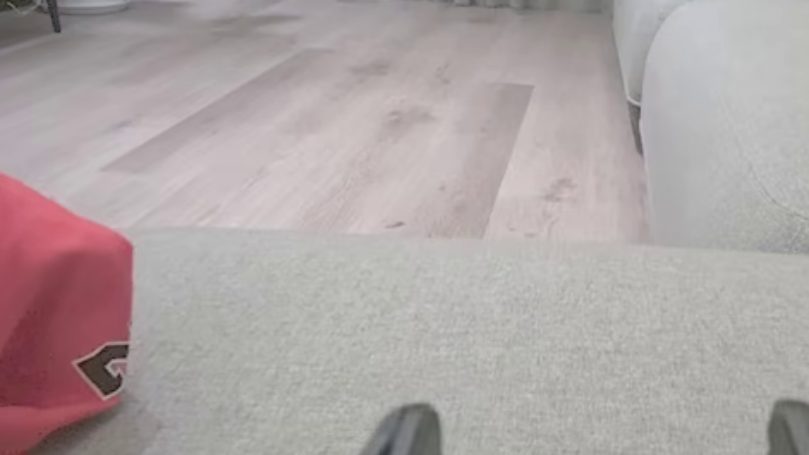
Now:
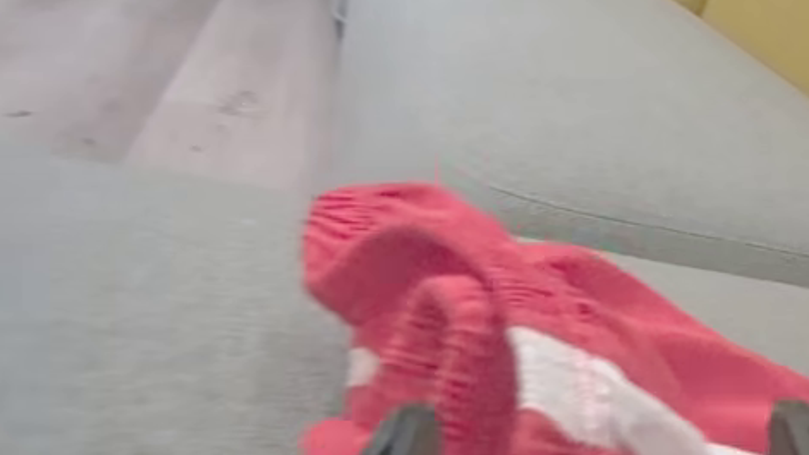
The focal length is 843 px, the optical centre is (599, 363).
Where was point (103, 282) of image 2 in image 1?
[593, 319]
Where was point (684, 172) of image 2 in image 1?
out of view
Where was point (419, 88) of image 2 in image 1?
[744, 148]
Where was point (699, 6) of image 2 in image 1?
out of view
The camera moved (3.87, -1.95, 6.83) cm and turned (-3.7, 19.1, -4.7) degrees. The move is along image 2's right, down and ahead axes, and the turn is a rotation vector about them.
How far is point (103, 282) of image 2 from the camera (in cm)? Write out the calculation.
Match in image 1: (593, 319)
Lens distortion: small
Without the rotation = (593, 319) rotated by (3.7, -19.1, 4.7) degrees = (306, 247)
Disparity in x = 306 − 103 = 203 px
Pixels from centre = 306 − 599 = -293 px
Depth = (focal length × move right − pixels from centre × move ahead) / disparity = (843 × 3.87 − (-293) × 6.83) / 203 = (3262.41 − (-2001.19)) / 203 = 5263.6 / 203 = 25.9 cm
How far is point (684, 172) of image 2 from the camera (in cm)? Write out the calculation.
Match in image 1: out of view, so can't triangulate
Depth ≈ 62.3 cm
